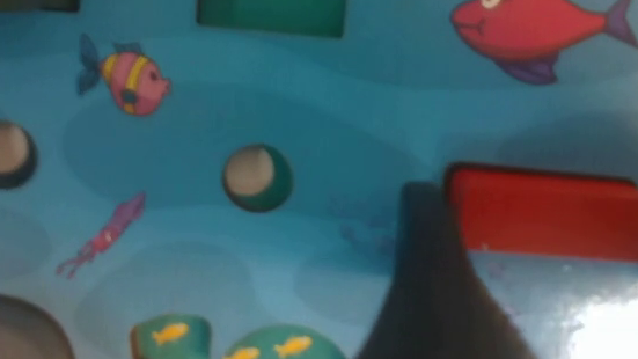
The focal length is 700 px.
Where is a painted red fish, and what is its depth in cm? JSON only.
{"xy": [518, 21], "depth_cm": 12.0}
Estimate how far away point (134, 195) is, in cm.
12.9
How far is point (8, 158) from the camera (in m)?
0.13
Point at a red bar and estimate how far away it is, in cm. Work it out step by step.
Location: (518, 212)
Endpoints: (547, 255), (554, 172)
Size in the image = √((554 - 547)² + (255 - 172)²) = 83 px
Real size ≈ 1.4 cm
Depth = focal length · real size / size in the image = 700 · 1.4 / 83 = 11.8 cm
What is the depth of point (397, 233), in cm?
12.7
